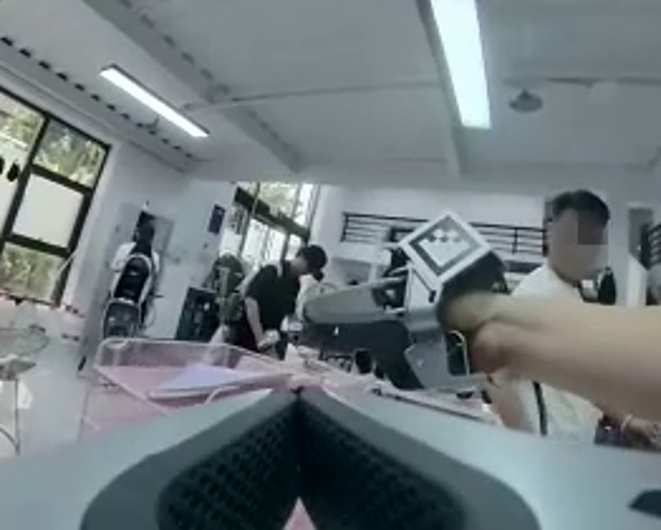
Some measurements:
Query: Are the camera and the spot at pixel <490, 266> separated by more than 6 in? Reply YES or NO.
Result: YES
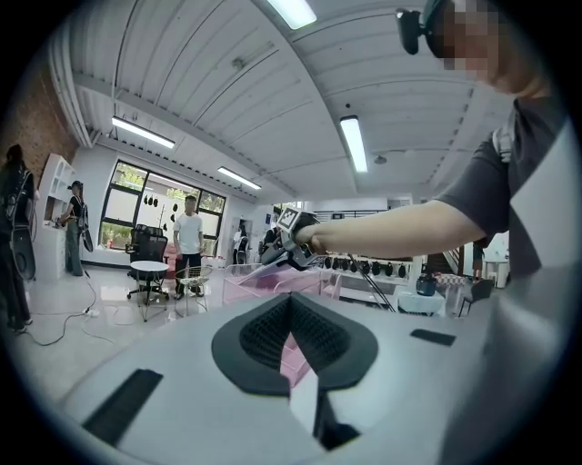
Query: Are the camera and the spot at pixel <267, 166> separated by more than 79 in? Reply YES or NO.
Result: YES
